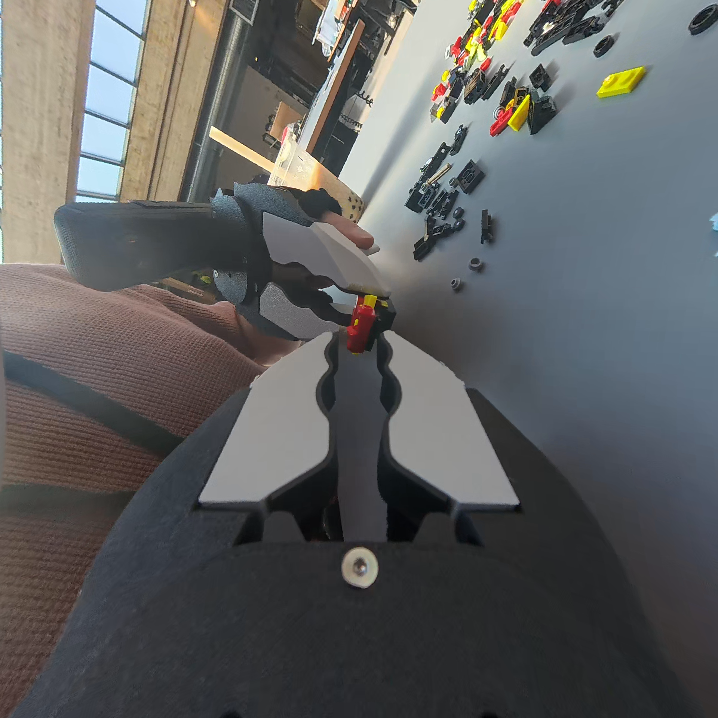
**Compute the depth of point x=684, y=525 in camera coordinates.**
Somewhere near 80 millimeters.

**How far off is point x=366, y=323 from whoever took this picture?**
I'd estimate 137 millimeters.

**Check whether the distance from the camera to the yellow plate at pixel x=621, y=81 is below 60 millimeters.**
no

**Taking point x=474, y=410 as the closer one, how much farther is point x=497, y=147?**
Point x=497, y=147 sits 119 millimeters further back.

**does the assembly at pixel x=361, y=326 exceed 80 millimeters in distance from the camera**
yes

